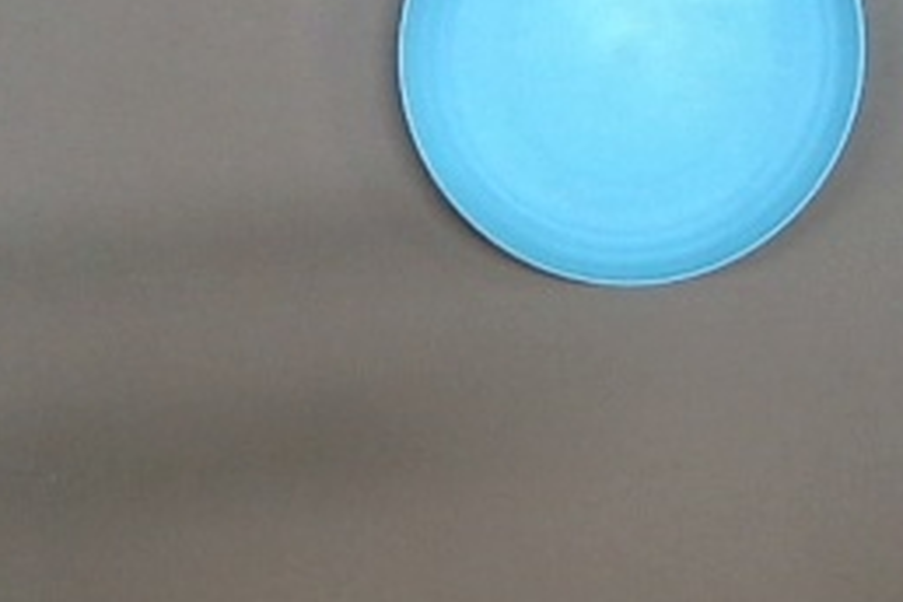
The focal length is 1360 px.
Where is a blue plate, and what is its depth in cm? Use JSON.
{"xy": [631, 50], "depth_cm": 59.6}
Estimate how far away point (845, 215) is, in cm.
60.8
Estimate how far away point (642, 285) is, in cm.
60.6
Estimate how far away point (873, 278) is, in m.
0.612
